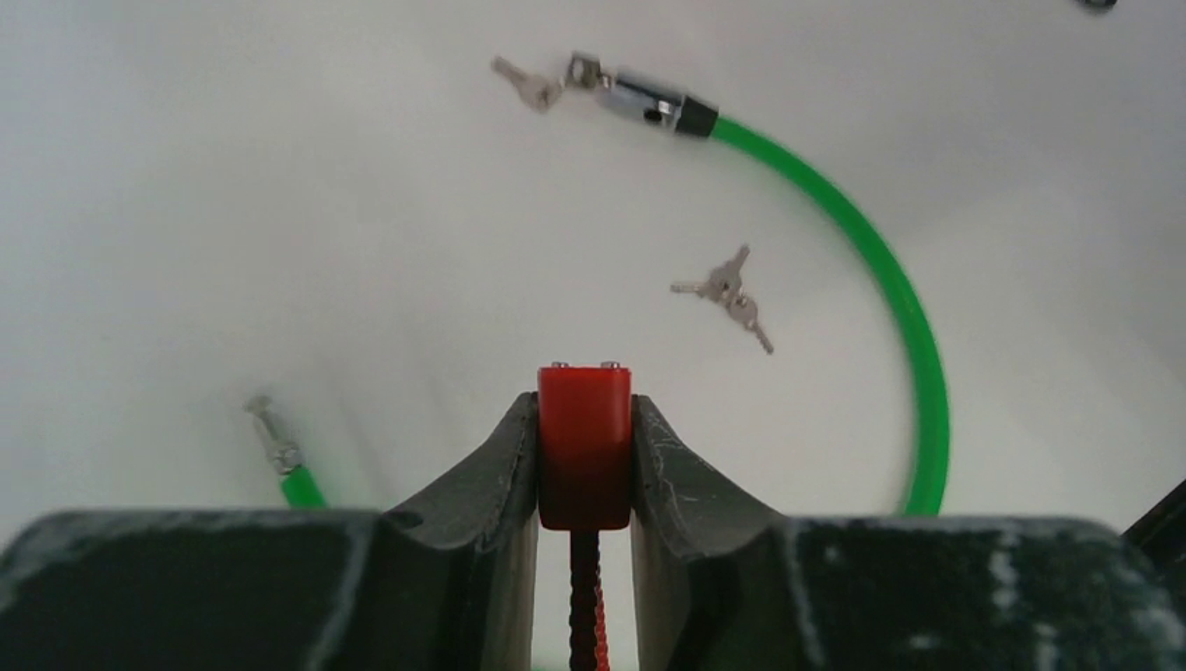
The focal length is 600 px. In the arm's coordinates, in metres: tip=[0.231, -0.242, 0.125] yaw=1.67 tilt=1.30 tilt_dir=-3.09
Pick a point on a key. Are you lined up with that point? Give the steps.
Key: at (541, 90)
Spot straight below the gripper: (587, 408)
Gap right in the image ~ -0.009 m
Gap up in the image ~ 0.203 m
Image right, in the arm's axes = (cos(yaw), sin(yaw)) = (cos(1.67), sin(1.67)) = (-0.099, 0.995)
Image up, in the arm's axes = (-sin(yaw), cos(yaw)) = (-0.995, -0.099)
Move = gap right * image right + gap up * image up = -0.009 * (-0.099, 0.995) + 0.203 * (-0.995, -0.099) = (-0.201, -0.029) m
Target = tip + move = (0.231, -0.242) + (-0.201, -0.029) = (0.030, -0.271) m
Length of the move = sqrt((-0.201)**2 + (-0.029)**2) = 0.203 m
Lined up (within 0.02 m)? 0.203 >= 0.02, so no
